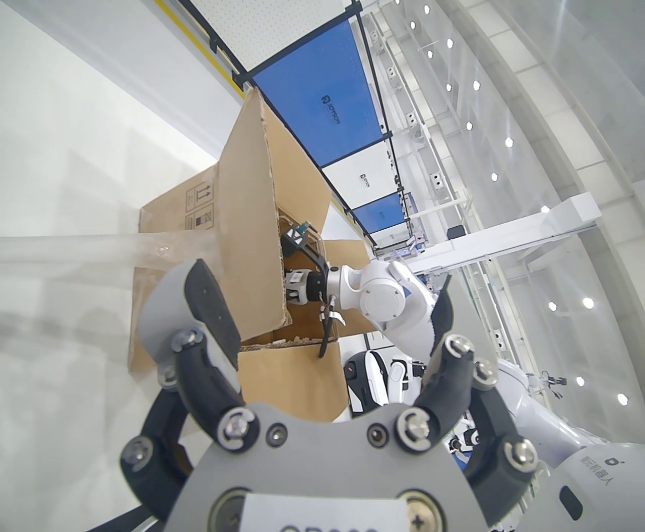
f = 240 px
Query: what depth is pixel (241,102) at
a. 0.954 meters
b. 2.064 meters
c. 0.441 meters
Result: b.
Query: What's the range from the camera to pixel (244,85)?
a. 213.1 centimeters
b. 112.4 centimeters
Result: a.
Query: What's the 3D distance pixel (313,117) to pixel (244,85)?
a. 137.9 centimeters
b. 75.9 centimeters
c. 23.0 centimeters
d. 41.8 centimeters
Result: b.
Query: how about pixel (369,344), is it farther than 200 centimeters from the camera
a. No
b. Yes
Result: b.
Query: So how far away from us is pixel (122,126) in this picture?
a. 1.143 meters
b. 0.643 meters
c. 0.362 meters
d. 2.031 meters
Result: c.
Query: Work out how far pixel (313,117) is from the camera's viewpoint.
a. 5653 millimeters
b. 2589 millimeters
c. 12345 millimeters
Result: b.
